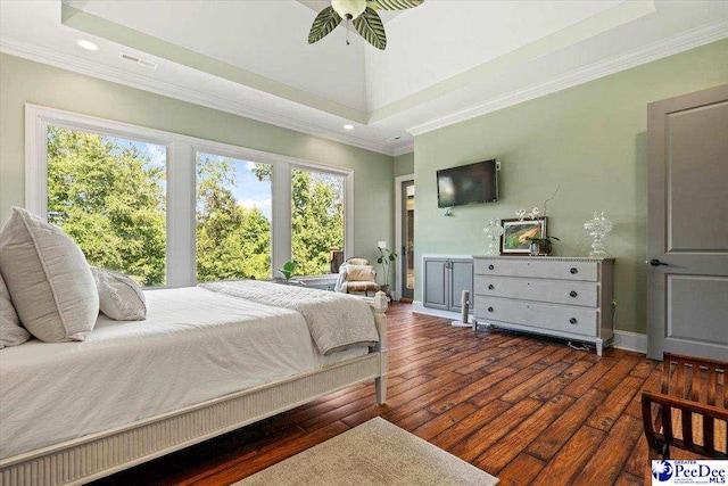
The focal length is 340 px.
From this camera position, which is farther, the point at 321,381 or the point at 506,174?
the point at 506,174

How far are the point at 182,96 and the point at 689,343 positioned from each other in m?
5.66

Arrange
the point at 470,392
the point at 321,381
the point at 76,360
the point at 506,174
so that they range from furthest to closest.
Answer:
the point at 506,174, the point at 470,392, the point at 321,381, the point at 76,360

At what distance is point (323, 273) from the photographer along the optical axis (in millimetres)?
5598

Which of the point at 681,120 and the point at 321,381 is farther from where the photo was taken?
the point at 681,120

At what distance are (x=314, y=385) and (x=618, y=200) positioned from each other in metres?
3.50

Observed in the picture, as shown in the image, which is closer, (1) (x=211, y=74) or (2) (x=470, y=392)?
(2) (x=470, y=392)

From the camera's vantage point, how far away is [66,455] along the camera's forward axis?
118 cm

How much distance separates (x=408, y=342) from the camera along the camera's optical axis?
3.65 meters

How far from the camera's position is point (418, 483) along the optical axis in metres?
1.46

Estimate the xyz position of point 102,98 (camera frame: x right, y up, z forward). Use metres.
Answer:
(-2.76, 1.53, 3.60)

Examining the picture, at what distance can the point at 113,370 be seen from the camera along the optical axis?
1.24m

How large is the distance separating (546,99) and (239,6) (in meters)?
3.53

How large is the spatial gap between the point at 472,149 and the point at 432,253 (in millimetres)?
1596

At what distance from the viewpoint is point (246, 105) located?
14.9ft

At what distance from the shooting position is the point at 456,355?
3164 mm

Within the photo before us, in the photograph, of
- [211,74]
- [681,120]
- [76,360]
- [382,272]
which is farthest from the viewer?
[382,272]

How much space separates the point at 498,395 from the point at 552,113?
3284 mm

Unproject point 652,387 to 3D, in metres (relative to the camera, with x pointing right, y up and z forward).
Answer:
(2.04, -1.02, 2.40)

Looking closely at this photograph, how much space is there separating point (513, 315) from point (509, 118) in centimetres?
246

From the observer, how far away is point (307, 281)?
5289 millimetres

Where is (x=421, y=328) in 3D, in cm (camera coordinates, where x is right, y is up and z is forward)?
(72, -107, 427)

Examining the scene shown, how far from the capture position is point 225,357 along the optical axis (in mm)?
1539
